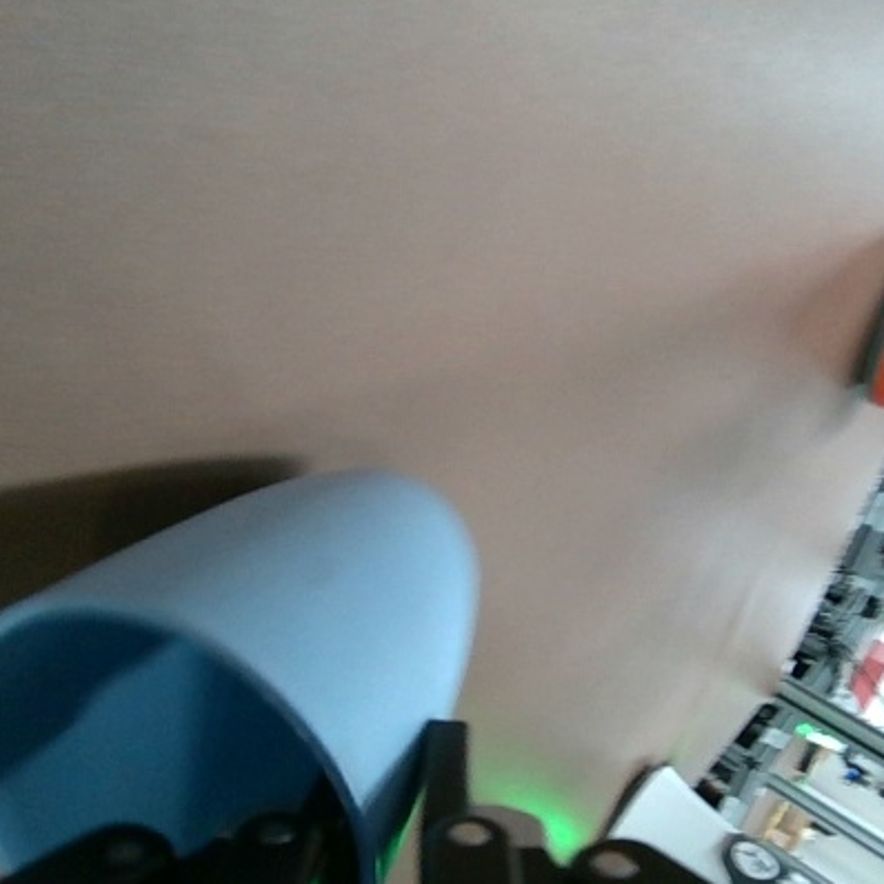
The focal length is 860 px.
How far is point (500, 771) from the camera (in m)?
0.468
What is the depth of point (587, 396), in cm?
34.6
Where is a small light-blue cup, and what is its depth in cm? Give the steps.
Location: (265, 647)
Endpoints: (9, 609), (416, 743)
Apparent size = √((416 − 9)² + (743 − 609)²) = 428 px
Actual size ≈ 6.4 cm
Distance from the camera = focal length × actual size / apparent size = 860 × 6.4 / 428 = 12.9 cm
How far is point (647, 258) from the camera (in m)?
0.335
